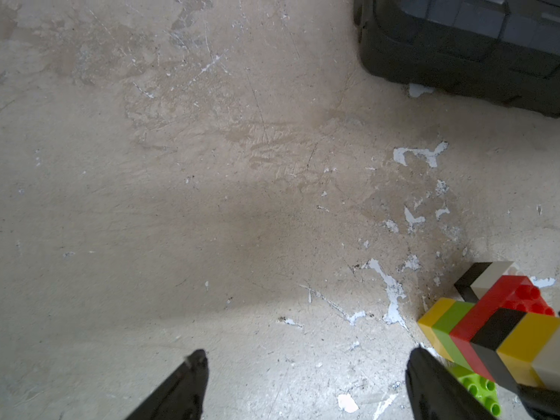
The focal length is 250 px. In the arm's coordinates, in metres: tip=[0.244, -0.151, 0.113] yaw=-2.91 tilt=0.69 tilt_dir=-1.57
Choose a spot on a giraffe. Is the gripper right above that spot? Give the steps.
Giraffe: pixel (502, 331)
Going straight down, the gripper lands at: (288, 319)
Gap right in the image ≈ 0.117 m
Gap up in the image ≈ 0.001 m
Image right, in the arm's axes = (cos(yaw), sin(yaw)) = (cos(-2.91), sin(-2.91)) = (-0.973, -0.230)
Image up, in the arm's axes = (-sin(yaw), cos(yaw)) = (0.230, -0.973)
Move = gap right × image right + gap up × image up = 0.117 × (-0.973, -0.230) + 0.001 × (0.230, -0.973) = (-0.114, -0.028) m
Goal = tip + move = (0.244, -0.151) + (-0.114, -0.028) = (0.130, -0.179) m
Distance to move = √((-0.114)² + (-0.028)²) = 0.117 m
Lined up (within 0.02 m)? 0.117 ≥ 0.02, so no
